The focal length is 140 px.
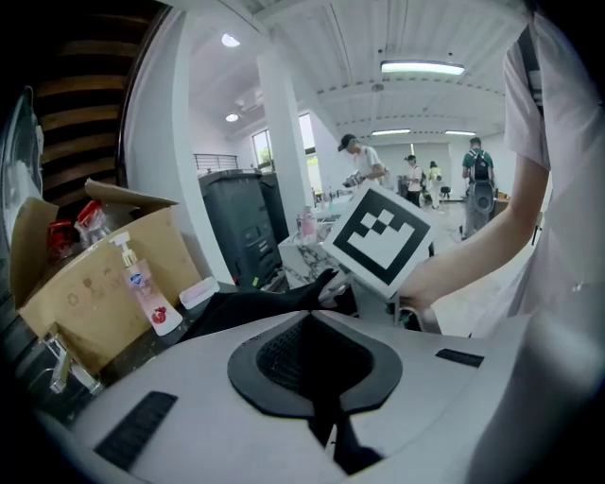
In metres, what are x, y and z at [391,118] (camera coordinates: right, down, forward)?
(2.510, -3.631, 3.083)

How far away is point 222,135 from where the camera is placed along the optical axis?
15.768 ft

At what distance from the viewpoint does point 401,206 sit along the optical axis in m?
0.090

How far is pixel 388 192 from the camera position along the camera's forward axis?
0.094 m

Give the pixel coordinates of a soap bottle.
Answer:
[142, 287]

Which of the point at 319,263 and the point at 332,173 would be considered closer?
the point at 319,263

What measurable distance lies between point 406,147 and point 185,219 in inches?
263.60

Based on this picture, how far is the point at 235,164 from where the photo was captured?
20.016 feet

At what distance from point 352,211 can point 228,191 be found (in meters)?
1.004

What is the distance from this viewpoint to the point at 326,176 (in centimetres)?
519.8

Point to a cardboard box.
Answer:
[84,284]

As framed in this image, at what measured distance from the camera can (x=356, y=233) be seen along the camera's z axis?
10.1cm

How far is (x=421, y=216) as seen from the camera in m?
0.084

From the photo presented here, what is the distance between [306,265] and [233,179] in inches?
30.56

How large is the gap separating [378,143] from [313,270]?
5.922m

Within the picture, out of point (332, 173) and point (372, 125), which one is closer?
point (372, 125)

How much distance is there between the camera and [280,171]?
1.210m

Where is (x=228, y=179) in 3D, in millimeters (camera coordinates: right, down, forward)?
(-533, -422, 859)

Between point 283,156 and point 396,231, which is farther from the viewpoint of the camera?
point 283,156

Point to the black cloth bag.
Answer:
[255,307]
